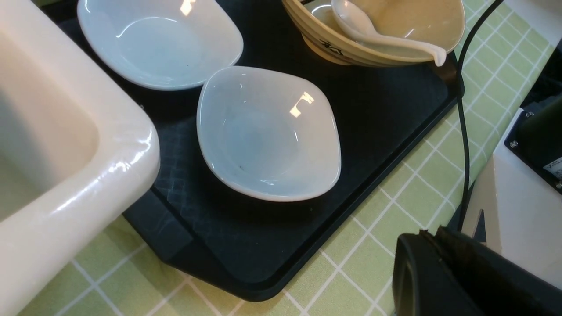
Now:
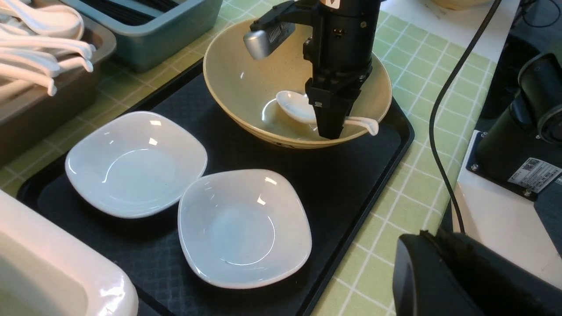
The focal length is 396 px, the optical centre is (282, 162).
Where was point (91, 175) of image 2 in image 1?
[105, 26]
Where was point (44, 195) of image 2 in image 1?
hidden
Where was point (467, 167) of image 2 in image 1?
[505, 142]
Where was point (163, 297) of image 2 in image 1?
[164, 186]
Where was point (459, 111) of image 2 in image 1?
[509, 84]
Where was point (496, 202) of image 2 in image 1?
[526, 186]
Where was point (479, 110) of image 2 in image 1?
[528, 88]
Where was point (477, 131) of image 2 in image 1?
[521, 110]
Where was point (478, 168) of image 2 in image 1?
[517, 146]
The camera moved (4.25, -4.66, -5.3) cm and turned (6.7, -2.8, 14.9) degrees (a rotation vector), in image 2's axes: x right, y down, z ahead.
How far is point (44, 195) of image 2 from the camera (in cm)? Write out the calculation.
Match in image 1: hidden, so can't triangulate
Depth by eye ≈ 40.4 cm
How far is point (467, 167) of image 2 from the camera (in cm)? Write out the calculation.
Match in image 1: (505, 142)
Lens distortion: small
Corrected for the turn = (505, 142) rotated by (-6.7, 2.8, -14.9) degrees = (522, 127)
Disparity in x = 522 - 467 = 55 px
Pixels from centre = 522 - 282 = 240 px
Depth = (focal length * move right - pixels from centre * move ahead) / disparity = (396 * 4.25 - 240 * (-5.3)) / 55 = (1683 - (-1272)) / 55 = 2955 / 55 = 53.7 cm
